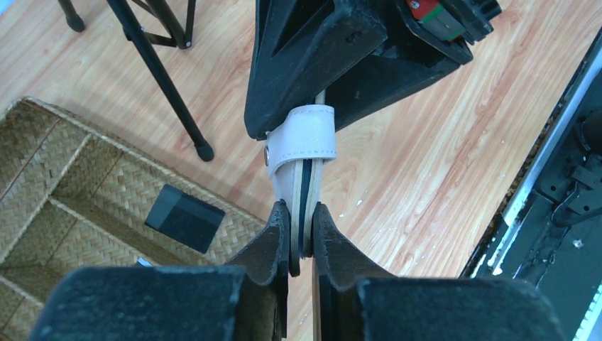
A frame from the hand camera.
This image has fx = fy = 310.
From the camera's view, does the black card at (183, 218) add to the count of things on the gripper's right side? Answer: no
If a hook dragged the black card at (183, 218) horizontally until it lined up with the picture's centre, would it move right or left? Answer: right
